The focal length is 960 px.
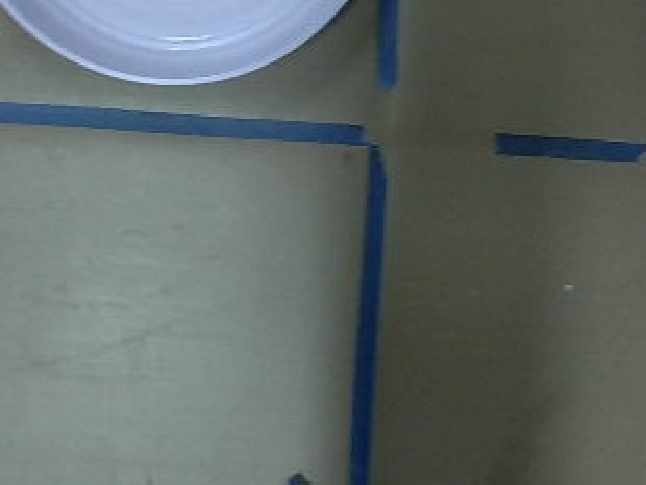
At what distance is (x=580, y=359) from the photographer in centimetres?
49.2

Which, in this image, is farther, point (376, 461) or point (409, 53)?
point (376, 461)

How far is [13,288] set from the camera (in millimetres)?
481

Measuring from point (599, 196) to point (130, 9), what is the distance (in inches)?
9.67

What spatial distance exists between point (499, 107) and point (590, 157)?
2.03 inches

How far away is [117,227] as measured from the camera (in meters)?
0.476

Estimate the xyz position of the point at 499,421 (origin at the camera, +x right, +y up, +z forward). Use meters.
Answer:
(0.089, -0.090, 0.498)

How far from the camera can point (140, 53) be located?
44.9 centimetres

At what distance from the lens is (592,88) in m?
0.465

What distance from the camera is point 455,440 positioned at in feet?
1.639

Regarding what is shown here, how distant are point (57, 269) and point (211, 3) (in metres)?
0.152

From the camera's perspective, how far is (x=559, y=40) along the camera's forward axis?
0.461 meters

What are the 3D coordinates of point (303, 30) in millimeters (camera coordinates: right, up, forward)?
(-9, 99, 442)

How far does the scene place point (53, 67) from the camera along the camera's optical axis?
0.460m

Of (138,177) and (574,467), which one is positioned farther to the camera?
(574,467)

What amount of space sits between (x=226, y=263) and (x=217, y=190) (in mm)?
37

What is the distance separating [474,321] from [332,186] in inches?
3.87

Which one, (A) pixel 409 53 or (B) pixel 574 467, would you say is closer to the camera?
(A) pixel 409 53

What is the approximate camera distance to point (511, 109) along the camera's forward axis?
0.467m

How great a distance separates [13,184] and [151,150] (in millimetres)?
70

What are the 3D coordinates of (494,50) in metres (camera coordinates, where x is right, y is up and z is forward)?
(0.083, 0.093, 0.461)
